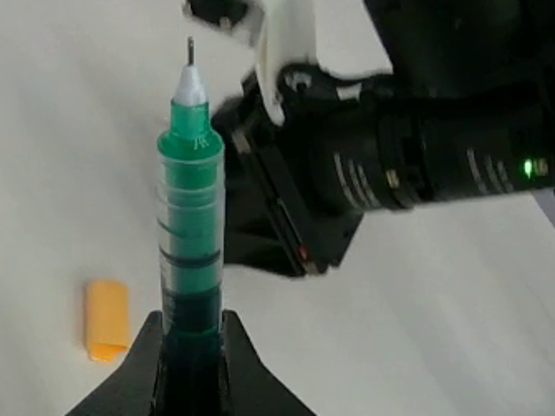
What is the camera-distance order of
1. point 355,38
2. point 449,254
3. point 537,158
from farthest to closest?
1. point 355,38
2. point 449,254
3. point 537,158

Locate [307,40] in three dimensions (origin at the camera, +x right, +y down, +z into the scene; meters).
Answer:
(0.013, -0.077, 0.307)

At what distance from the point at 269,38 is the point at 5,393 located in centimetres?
21.3

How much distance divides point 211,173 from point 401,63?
0.179 m

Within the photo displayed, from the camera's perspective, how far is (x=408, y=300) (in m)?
0.529

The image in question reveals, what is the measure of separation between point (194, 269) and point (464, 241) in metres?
0.554

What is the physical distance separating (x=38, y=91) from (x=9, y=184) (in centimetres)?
7.9

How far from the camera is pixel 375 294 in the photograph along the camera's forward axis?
0.509 metres

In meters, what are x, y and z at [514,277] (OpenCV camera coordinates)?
(0.222, 0.067, 0.639)

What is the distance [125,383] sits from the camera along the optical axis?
9.6 cm

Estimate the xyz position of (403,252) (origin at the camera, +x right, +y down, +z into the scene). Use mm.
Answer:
(103, 38, 556)

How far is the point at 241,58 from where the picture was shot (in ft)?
1.851

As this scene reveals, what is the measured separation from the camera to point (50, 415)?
12.43 inches

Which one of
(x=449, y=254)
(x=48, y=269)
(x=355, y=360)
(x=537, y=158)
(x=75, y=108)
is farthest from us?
(x=449, y=254)

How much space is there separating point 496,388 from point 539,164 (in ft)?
1.079

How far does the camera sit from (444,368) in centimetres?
51.2

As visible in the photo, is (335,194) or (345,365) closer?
(335,194)

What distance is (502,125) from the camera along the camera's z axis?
10.16 inches

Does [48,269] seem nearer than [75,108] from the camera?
Yes

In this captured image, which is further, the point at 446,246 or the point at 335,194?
the point at 446,246

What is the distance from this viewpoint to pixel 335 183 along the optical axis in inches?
11.88

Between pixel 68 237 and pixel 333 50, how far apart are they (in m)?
0.378

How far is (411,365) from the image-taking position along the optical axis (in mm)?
492
